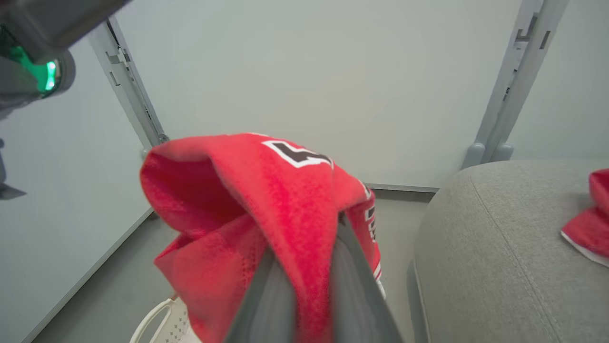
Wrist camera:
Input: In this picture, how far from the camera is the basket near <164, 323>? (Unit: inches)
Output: 15.8 inches
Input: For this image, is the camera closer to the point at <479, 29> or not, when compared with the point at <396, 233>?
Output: yes
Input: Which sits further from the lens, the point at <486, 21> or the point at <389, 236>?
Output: the point at <389, 236>
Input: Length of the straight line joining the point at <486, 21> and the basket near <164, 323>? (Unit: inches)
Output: 33.4 inches
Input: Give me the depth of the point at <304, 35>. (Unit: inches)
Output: 21.2 inches
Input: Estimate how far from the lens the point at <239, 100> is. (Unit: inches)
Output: 26.3 inches
